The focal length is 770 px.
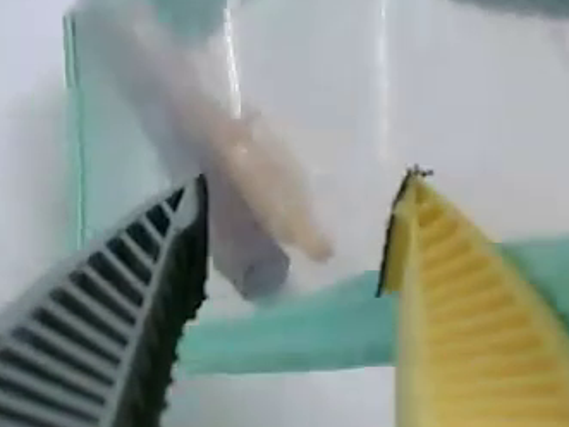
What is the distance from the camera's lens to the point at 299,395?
25.9 centimetres

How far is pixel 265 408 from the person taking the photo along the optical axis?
0.258m

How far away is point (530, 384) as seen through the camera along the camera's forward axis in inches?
3.53

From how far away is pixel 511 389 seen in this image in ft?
0.292

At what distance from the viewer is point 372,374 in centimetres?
25.9

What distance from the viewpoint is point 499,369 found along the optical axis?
92 mm

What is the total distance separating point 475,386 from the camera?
9.0 centimetres

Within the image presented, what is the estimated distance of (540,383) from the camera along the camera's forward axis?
0.295 feet
